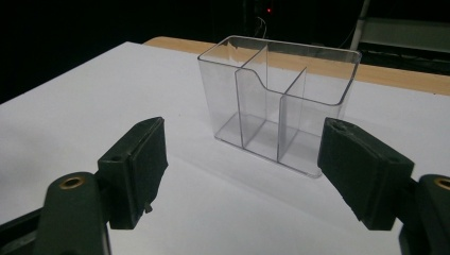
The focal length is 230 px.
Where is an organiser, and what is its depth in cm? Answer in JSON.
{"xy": [277, 83], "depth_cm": 24.7}
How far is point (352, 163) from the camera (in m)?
0.083
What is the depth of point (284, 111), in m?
0.188
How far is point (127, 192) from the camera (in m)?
0.070
